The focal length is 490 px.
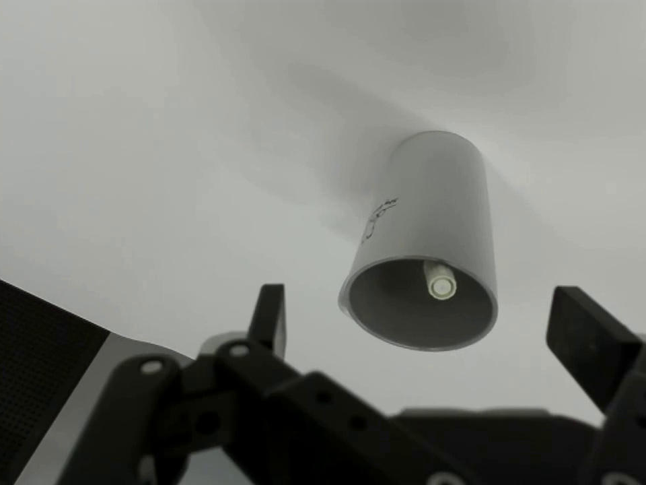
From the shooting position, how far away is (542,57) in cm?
28.8

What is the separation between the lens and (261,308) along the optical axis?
13.9cm

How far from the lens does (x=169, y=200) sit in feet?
1.475

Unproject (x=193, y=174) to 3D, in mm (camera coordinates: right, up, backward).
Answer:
(-110, 57, -419)

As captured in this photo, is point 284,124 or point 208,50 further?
point 284,124

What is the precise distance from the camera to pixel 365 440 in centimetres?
8.0

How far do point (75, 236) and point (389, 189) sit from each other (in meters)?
0.373

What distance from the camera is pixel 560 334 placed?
5.99 inches

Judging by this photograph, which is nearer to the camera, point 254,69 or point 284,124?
point 254,69

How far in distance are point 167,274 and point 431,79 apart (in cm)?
35.3

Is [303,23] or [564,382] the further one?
[564,382]

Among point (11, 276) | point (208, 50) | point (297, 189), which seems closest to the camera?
point (208, 50)

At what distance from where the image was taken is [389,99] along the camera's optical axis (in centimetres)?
32.9

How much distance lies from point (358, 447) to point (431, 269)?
0.575 ft

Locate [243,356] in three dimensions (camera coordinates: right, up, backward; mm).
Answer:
(-18, -26, -113)

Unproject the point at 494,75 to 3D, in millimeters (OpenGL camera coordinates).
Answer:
(105, 102, -302)

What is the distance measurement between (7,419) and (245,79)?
73.6cm

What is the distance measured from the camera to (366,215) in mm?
408

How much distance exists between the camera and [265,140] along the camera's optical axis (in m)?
0.376

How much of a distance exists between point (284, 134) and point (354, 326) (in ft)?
0.779

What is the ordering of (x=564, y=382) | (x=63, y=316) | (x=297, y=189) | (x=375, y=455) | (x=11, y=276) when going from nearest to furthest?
(x=375, y=455)
(x=297, y=189)
(x=564, y=382)
(x=11, y=276)
(x=63, y=316)

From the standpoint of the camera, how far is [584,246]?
1.243 ft
